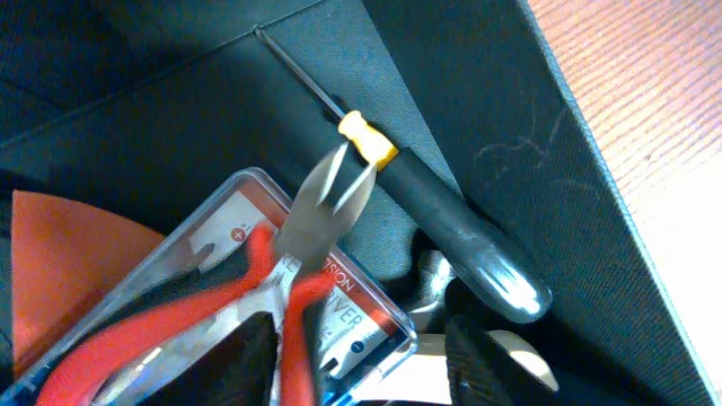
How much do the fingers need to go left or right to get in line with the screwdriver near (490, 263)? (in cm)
4.4 centimetres right.

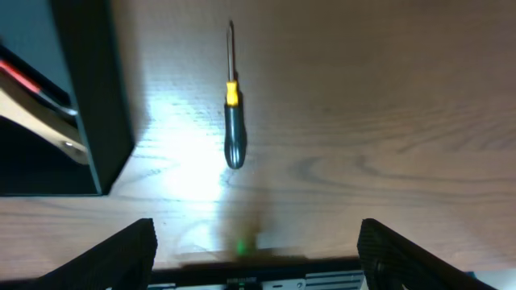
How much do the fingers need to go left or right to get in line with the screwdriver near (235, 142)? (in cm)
2.2 centimetres left.

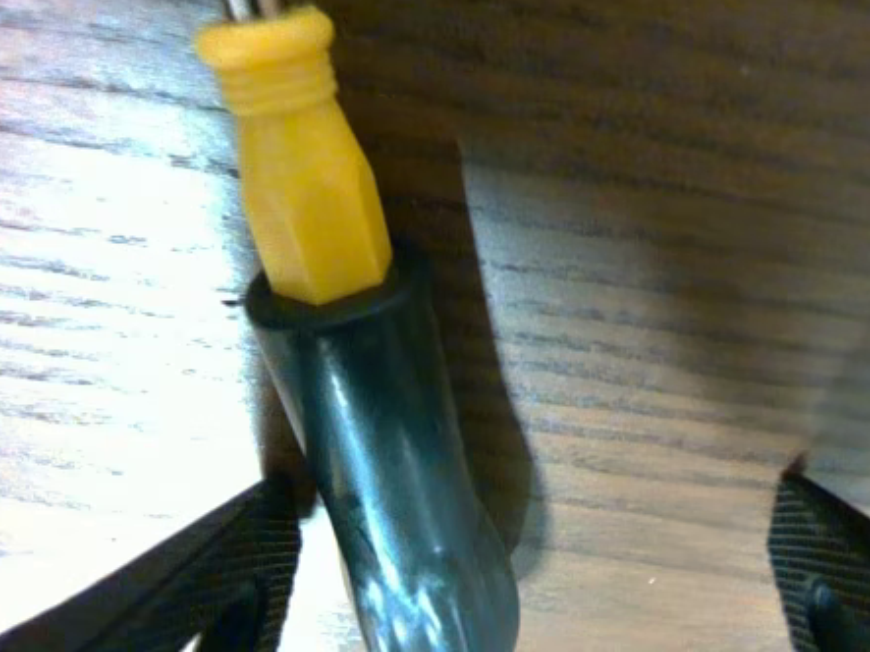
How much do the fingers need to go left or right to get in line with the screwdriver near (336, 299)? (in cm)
1.7 centimetres left.

